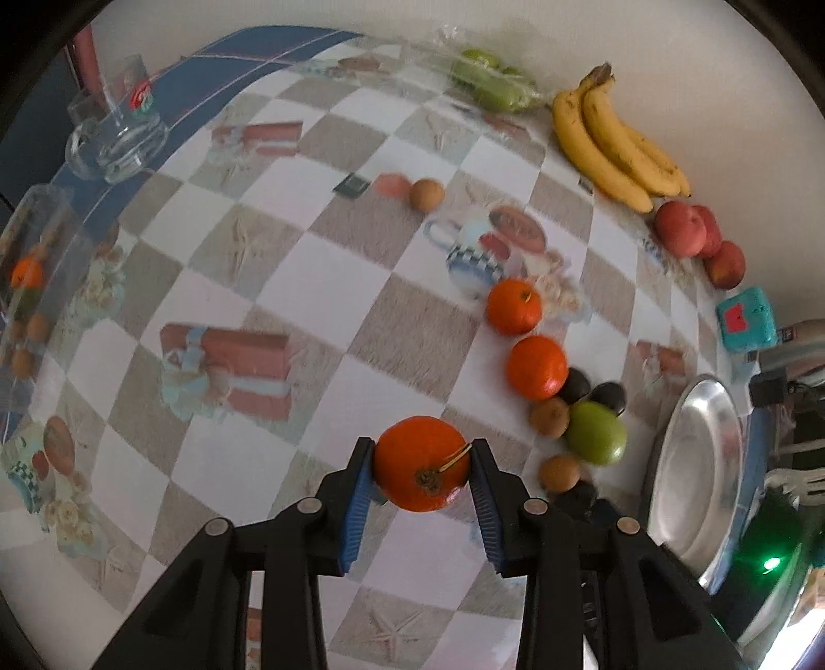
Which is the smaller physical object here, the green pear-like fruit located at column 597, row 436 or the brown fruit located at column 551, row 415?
The brown fruit
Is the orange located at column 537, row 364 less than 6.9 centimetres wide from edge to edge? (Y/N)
Y
